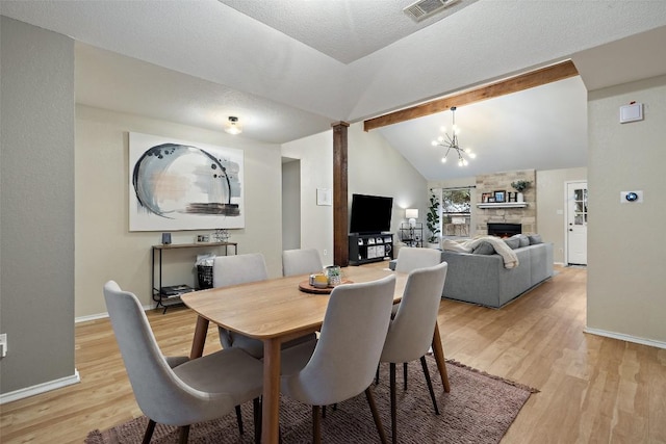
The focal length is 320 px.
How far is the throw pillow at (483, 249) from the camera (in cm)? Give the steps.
Edge pixels: (472, 251), (496, 252)
Physical size: about 29.8 cm
Size in pixels = sqrt((496 - 472)^2 + (252 - 251)^2) = 24 px
Distance = focal length * physical size / size in pixels = 320 * 29.8 / 24 = 397.3 cm
